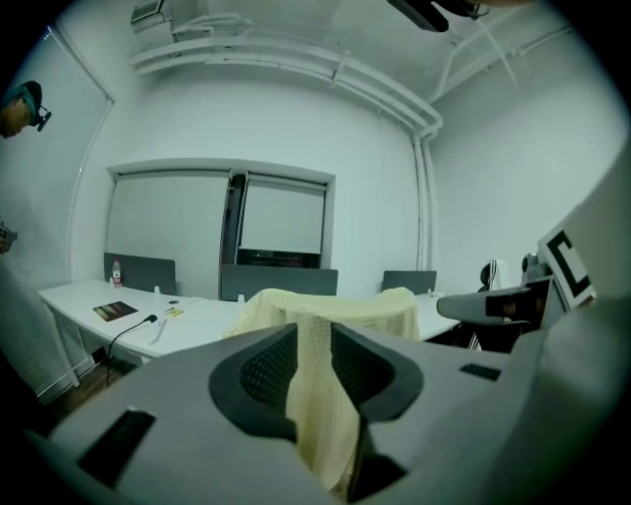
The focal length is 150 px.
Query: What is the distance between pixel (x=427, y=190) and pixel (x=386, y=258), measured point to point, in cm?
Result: Around 103.4 cm
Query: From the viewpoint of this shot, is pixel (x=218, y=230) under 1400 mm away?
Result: Yes
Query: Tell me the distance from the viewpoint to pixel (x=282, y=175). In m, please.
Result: Around 1.175 m
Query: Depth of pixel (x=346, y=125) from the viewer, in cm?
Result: Around 118.2 cm
